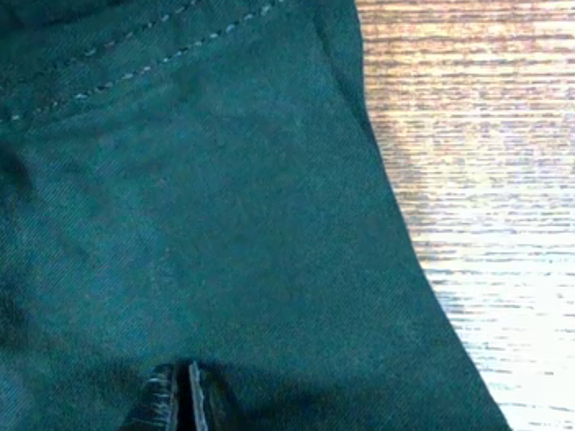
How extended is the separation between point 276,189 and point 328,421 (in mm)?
47

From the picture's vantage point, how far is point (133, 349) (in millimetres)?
106

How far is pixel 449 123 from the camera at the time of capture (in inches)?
4.58

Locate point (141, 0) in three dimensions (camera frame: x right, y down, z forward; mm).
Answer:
(-33, -49, 115)

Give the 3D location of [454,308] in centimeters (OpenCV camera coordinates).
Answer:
(3.2, 1.8, 11.2)

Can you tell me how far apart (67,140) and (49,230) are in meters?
0.02

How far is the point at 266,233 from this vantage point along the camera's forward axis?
11.0 centimetres

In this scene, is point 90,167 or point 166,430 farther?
point 90,167

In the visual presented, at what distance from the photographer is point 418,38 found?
118 millimetres

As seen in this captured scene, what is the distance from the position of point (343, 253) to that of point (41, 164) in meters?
0.07

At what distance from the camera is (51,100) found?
0.367ft

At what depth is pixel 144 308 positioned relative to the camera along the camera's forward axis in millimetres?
108

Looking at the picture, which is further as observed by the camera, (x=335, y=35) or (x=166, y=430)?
(x=335, y=35)

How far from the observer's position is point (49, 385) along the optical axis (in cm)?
10.4

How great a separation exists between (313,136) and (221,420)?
0.206ft

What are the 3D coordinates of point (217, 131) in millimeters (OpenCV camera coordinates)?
(-15, -18, 113)

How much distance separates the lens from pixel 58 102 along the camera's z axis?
0.11 meters

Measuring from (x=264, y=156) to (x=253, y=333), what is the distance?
36 mm

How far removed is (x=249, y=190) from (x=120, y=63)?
0.04m

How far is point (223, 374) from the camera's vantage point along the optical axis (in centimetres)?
10.6

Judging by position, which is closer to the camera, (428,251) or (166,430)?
(166,430)
